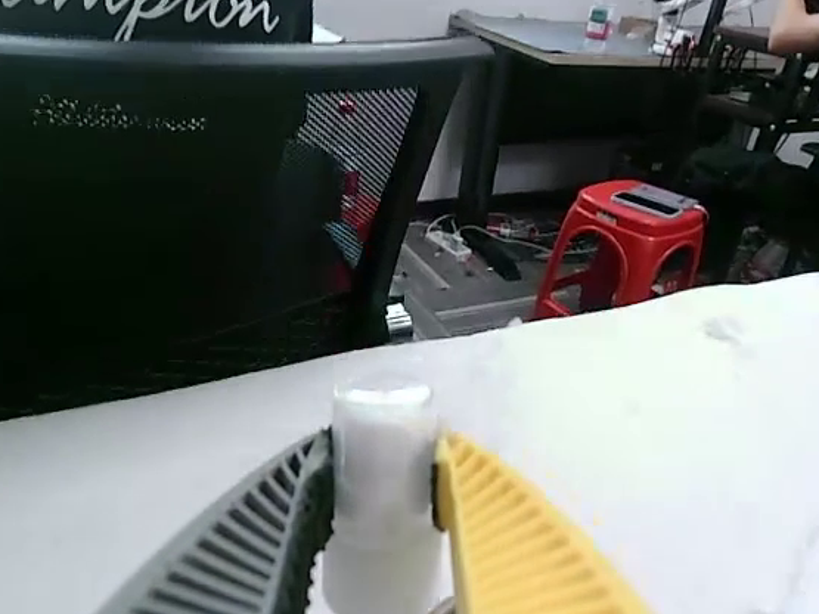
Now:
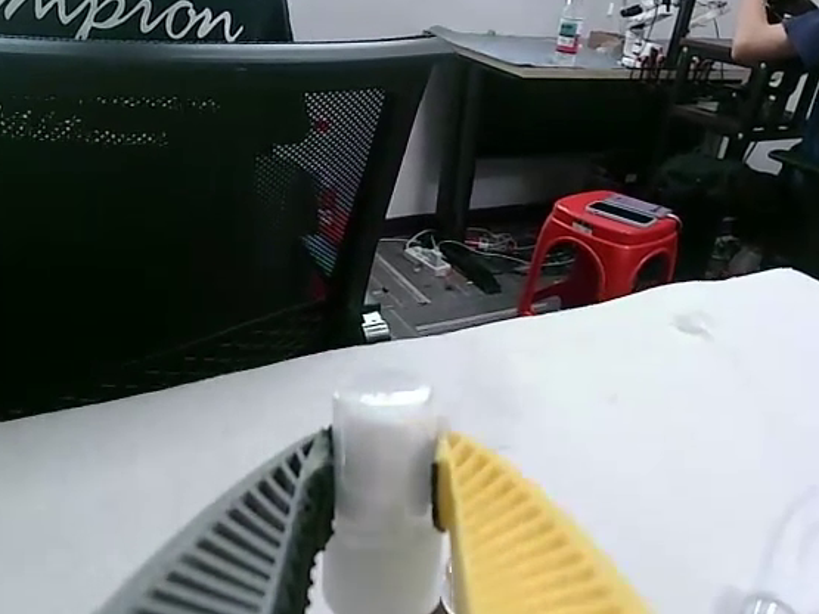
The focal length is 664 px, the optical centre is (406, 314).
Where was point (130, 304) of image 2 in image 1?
[159, 295]
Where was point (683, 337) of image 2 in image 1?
[712, 345]
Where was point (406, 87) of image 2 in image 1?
[438, 90]
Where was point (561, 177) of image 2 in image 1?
[586, 164]
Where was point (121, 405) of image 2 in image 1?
[153, 401]
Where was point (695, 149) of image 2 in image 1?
[724, 139]
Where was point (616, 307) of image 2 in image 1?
[637, 312]
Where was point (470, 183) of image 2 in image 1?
[493, 168]
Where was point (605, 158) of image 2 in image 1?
[632, 146]
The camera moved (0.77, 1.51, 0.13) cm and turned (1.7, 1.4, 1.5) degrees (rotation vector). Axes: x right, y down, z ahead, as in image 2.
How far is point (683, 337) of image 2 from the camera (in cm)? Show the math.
Match in image 1: (712, 345)
Lens distortion: small
Corrected for the turn = (712, 345) rotated by (-1.7, -1.4, -1.5) degrees = (694, 357)
Shift in y = 357 - 337 = 20 px
Pixels from centre = 357 - 314 = 43 px
Depth = (focal length * move down - pixels from centre * move ahead) / shift = (664 * 1.51 - 43 * 0.13) / 20 = (1002.64 - 5.59) / 20 = 997.05 / 20 = 49.9 cm
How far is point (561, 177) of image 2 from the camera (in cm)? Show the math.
Match in image 1: (586, 164)
Lens distortion: small
Corrected for the turn = (586, 164) rotated by (-1.7, -1.4, -1.5) degrees = (564, 181)
Shift in y = 181 - 177 = 4 px, too small to triangulate
Depth ~ 265.8 cm
